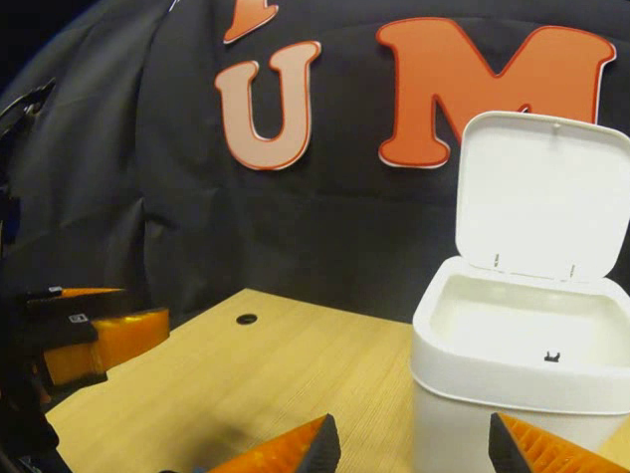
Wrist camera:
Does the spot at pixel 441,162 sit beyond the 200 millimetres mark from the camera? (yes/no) yes
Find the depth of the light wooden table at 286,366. 501 millimetres
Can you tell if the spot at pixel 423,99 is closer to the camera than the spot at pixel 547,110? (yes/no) no
